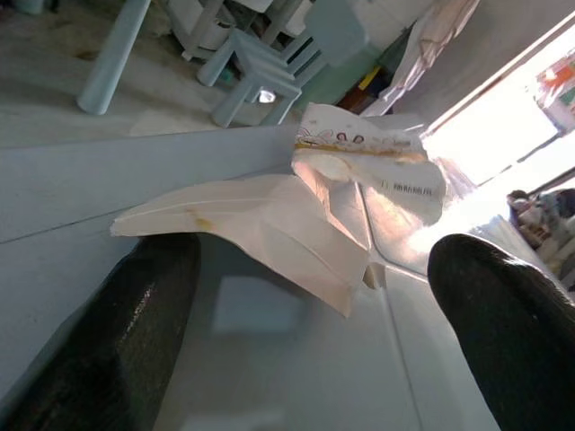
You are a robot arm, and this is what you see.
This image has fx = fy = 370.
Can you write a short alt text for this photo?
A creased white paper-like scrap on a pale tiled surface between two dark gripper fingers.
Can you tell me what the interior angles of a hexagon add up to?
The interior angles of a hexagon add up to 720 degrees.
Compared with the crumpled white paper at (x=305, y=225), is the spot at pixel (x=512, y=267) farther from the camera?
No.
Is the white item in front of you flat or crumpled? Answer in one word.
Crumpled
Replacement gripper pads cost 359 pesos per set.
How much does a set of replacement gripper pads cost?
359 pesos per set
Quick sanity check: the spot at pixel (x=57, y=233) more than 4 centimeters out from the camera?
Yes.
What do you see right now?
I see a bent white scrap with some printing on it between my two dark gripper fingers, with pale blue-grey plastic furniture in the background and bright light coming in from the right.
